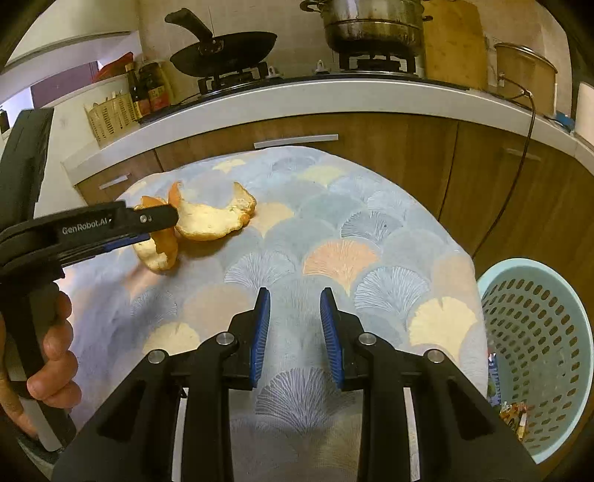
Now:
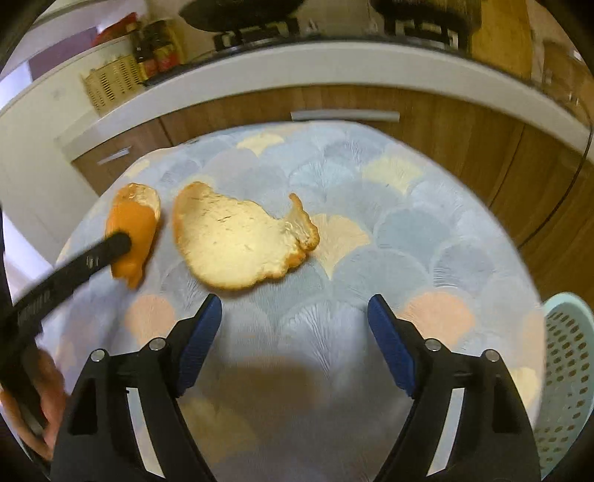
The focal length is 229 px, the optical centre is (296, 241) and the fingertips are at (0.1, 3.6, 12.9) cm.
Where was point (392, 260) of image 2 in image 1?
[308, 224]
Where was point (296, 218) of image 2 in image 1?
[240, 196]
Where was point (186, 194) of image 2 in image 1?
[174, 198]
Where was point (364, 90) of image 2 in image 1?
[310, 120]
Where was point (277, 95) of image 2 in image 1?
[243, 130]
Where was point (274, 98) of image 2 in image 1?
[241, 132]
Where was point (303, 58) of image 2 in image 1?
[266, 97]
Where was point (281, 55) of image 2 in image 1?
[250, 96]
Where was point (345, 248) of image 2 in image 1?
[275, 220]
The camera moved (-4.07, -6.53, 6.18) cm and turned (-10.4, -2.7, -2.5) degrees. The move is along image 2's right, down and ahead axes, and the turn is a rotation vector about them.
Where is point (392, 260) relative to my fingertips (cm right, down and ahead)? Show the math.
Match in image 1: (308, 224)
Lens distortion: small
With the camera's turn undone = (308, 224) rotated by (10.4, 2.7, 2.5) degrees = (321, 182)
Disparity in y = 182 − 260 = -78 px
Pixels from centre = 182 − 241 = -59 px
Depth = (focal length × move down − pixels from centre × move ahead) / disparity = (229 × (-6.53) − (-59) × 6.18) / (-78) = (-1495.37 − (-364.62)) / (-78) = -1130.75 / (-78) = 14.5 cm
Right of the camera ≈ 6.6 cm
Down from the camera ≈ 1.3 cm
From the fingertips = (right, down, depth) − fingertips = (6.6, 1.3, 14.5) − (0.1, 3.6, 12.9) = (6.5, -2.3, 1.6) cm
Would the fingertips close on that exact spot? no
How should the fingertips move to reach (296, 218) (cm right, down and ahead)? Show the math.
Match in image 1: (240, 196)
Lens distortion: small
With the camera's turn undone = (240, 196) rotated by (10.4, 2.7, 2.5) degrees = (252, 149)
Disparity in y = 149 − 218 = -69 px
Pixels from centre = 149 − 241 = -92 px
Depth = (focal length × move down − pixels from centre × move ahead) / disparity = (229 × (-6.53) − (-92) × 6.18) / (-69) = (-1495.37 − (-568.56)) / (-69) = -926.81 / (-69) = 13.4 cm
Right of the camera = (x − centre x) × depth / focal length = (296 − 296) × 13.4 / 229 = 0.0 cm
Down from the camera = (y − centre y) × depth / focal length = (218 − 241) × 13.4 / 229 = -1.3 cm
From the fingertips = (right, down, depth) − fingertips = (0.0, -1.3, 13.4) − (0.1, 3.6, 12.9) = (-0.1, -4.9, 0.5) cm
Would the fingertips close on that exact spot? no
